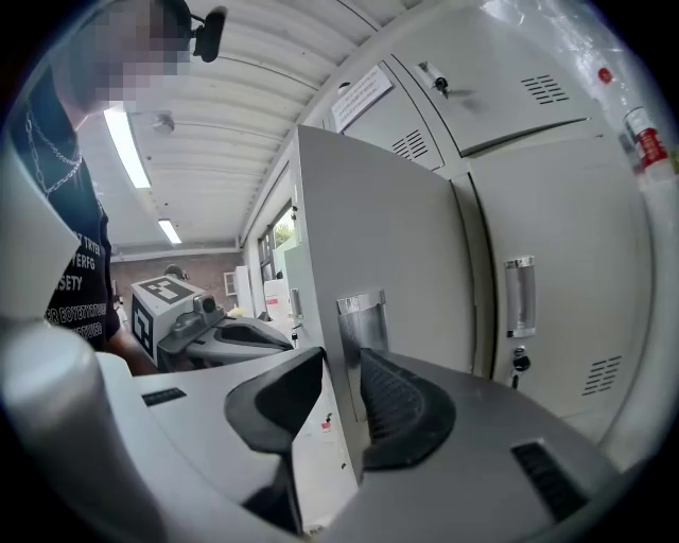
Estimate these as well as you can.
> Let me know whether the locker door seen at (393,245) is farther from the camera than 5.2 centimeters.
Yes
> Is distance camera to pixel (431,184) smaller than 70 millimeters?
No
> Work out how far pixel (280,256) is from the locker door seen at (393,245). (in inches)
About 124.9 inches.
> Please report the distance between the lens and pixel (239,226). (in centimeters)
378.1 centimeters or so.
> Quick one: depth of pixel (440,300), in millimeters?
I'd say 149 millimeters.
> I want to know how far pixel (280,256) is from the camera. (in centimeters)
Approximately 303.8 centimeters.
